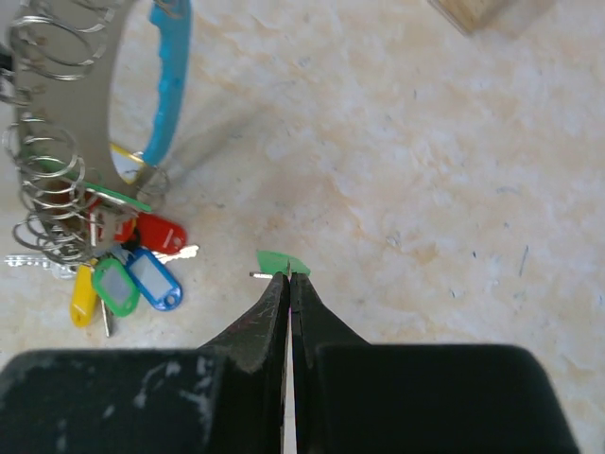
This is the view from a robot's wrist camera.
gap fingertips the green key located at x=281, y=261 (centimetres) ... 11.6
